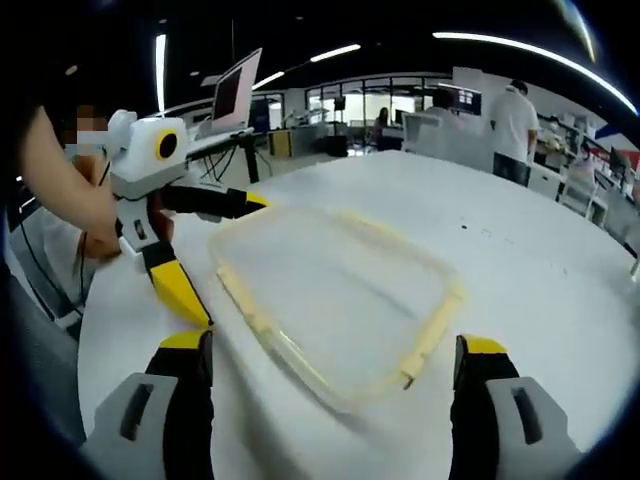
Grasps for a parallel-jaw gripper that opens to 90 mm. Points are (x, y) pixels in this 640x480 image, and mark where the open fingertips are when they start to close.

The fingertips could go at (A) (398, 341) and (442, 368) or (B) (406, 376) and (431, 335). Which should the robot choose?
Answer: A

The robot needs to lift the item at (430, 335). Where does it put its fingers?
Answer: [[401, 338], [444, 363]]

